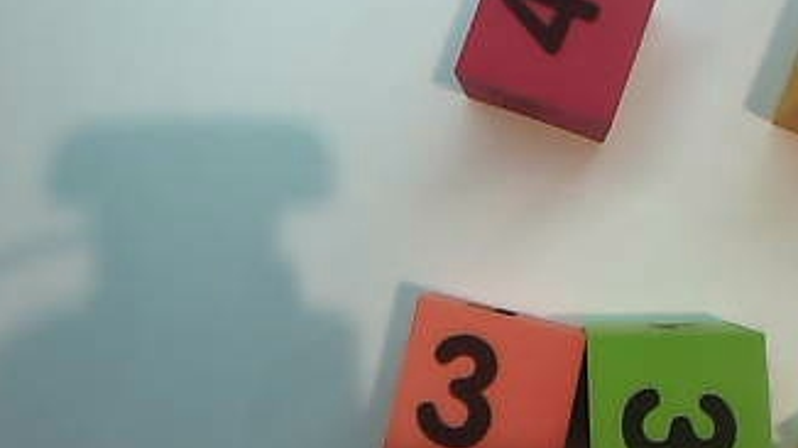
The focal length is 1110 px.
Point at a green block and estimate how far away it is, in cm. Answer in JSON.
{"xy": [679, 390], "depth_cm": 31.6}
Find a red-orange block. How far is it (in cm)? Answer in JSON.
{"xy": [488, 378], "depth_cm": 32.0}
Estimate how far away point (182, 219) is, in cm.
38.5
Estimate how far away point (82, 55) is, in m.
0.398
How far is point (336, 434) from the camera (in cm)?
36.9
